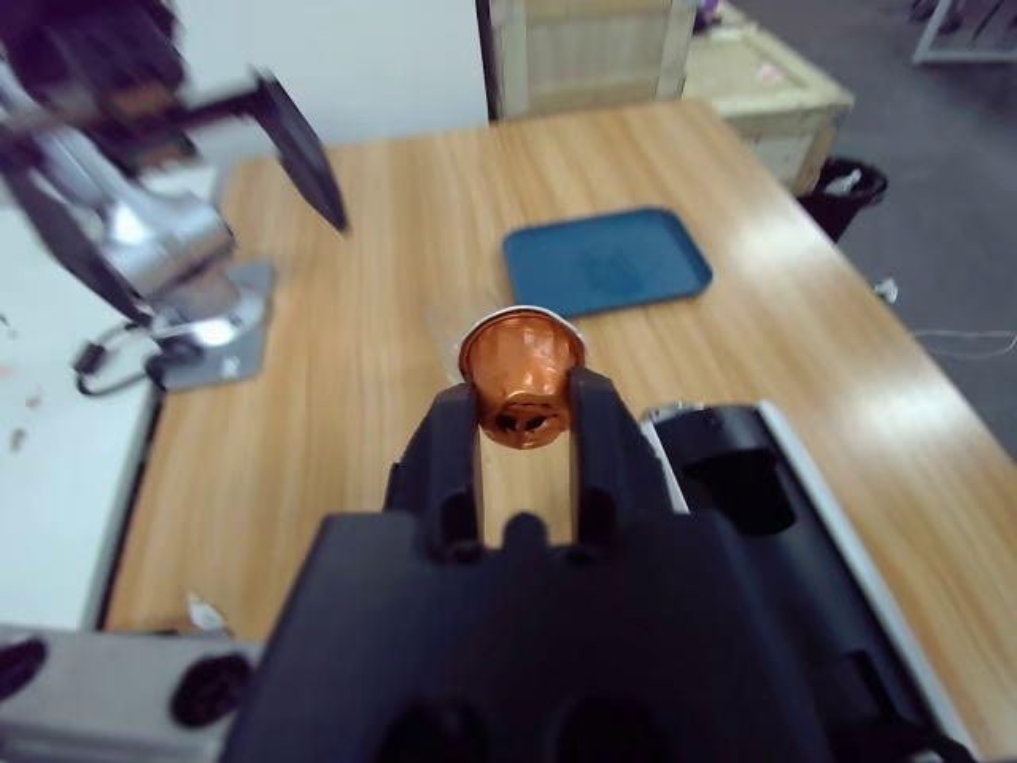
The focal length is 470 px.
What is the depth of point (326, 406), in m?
0.490
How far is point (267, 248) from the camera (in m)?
0.638
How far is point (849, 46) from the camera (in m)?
2.621
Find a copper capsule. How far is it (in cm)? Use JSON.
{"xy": [517, 356], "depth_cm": 11.5}
